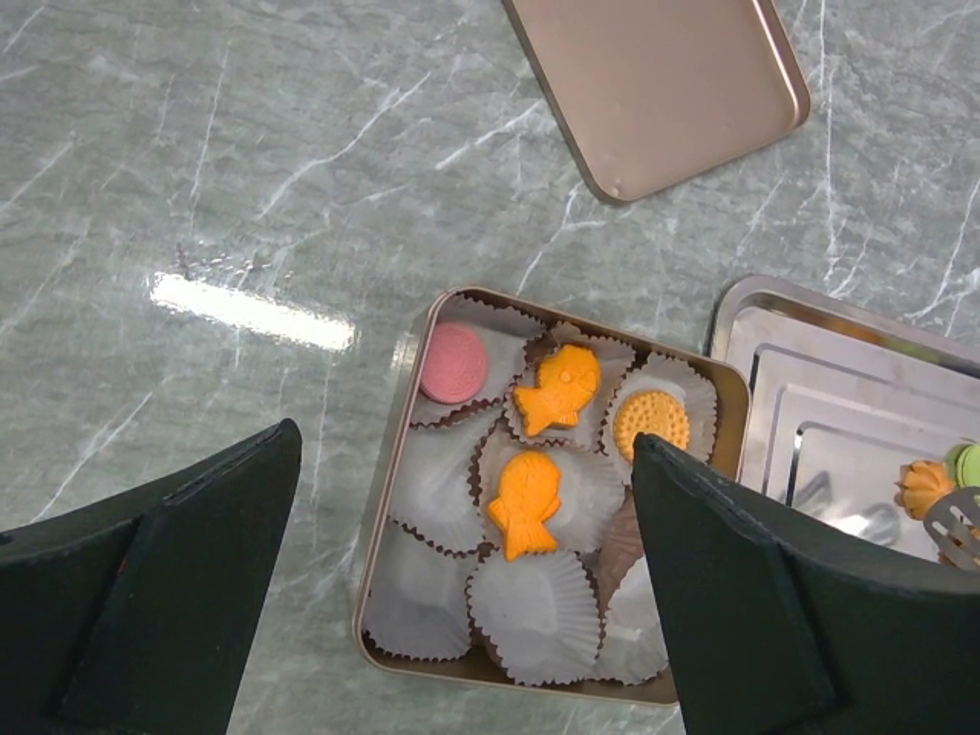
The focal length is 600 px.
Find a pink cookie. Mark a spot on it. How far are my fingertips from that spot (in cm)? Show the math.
Where the fingertips would meet: pixel (463, 442), depth ≈ 14.9 cm
Pink cookie: pixel (454, 362), depth ≈ 32.3 cm
Ahead = object depth − fingertip depth = 32.3 − 14.9 = 17.4 cm
Right of the fingertips ≈ -1.2 cm
Down from the fingertips ≈ -2.3 cm
Straight-line distance = √(ahead² + right² + down²) = √(17.4² + (-1.2)² + (-2.3)²) = 17.6 cm
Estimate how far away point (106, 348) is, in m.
0.29
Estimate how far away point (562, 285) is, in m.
0.36
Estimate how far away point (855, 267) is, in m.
0.43
